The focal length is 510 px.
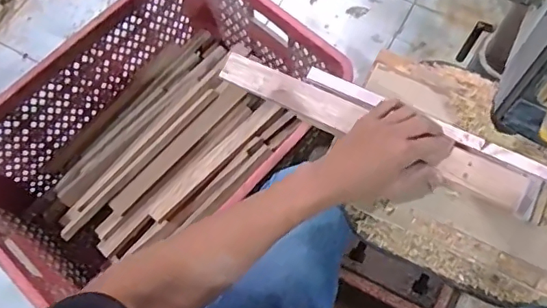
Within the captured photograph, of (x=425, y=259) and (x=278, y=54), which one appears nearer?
(x=425, y=259)

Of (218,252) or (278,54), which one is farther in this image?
(278,54)

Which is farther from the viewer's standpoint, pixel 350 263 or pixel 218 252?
pixel 350 263

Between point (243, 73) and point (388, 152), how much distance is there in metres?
0.223

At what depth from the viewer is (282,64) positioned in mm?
1028

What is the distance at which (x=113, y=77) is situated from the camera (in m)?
1.027

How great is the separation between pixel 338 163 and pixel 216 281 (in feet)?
0.546

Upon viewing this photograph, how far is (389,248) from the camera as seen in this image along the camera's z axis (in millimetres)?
592

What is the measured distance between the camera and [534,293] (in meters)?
0.563

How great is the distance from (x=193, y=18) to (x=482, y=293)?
0.784m

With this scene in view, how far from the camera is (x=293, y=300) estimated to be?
587 millimetres

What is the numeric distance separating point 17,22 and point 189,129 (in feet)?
2.178

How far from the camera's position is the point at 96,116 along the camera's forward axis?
105.1 cm

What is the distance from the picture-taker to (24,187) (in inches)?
40.17

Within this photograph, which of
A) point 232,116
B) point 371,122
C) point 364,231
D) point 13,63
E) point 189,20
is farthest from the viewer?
point 13,63

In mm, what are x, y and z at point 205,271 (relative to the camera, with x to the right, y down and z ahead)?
(-63, 108, 477)

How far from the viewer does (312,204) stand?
51.9 centimetres

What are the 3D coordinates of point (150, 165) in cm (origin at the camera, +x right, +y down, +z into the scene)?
(-22.4, 2.0, 93.5)

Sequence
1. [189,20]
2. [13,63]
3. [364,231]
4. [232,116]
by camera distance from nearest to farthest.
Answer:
[364,231]
[232,116]
[189,20]
[13,63]

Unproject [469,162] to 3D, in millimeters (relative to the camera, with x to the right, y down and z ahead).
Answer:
(214, 9, 562)

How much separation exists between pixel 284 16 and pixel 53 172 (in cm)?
56.1

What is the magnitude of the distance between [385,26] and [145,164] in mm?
677

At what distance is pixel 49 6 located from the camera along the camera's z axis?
1.317m
